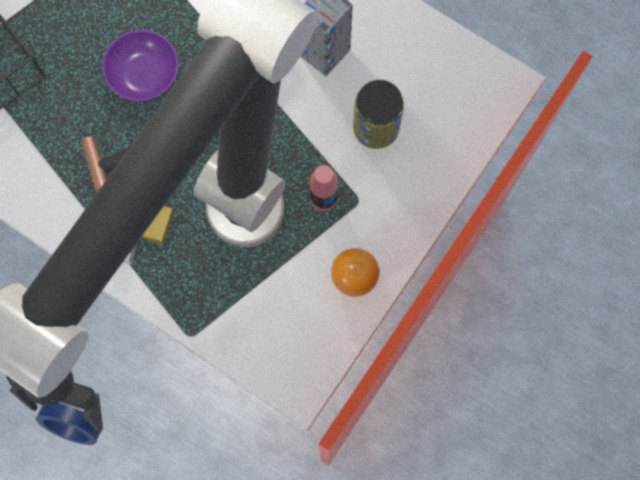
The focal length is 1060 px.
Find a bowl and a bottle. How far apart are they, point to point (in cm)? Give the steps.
Bowl: at (140, 65), depth ≈ 193.1 cm
Bottle: at (324, 188), depth ≈ 175.7 cm
Offset in the image plane ≈ 40.5 cm
Depth offset = 193.1 - 175.7 = 17.4 cm
Straight-line distance = √(offset in the image plane² + depth offset²) = √(40.5² + 17.4²) = 44.1 cm
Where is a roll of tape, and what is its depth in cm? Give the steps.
Position in the image: (63, 429)
Opposite edges: (39, 410), (98, 436)
Size in the image = √((98 - 39)² + (436 - 410)²) = 64 px
Real size ≈ 9.7 cm
Distance from the camera = focal length · real size / size in the image = 1060 · 9.7 / 64 = 160.7 cm
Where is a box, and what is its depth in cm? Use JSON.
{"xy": [329, 34], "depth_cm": 176.7}
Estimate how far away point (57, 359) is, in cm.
132.6
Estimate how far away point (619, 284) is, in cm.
259.6
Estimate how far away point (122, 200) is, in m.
1.31
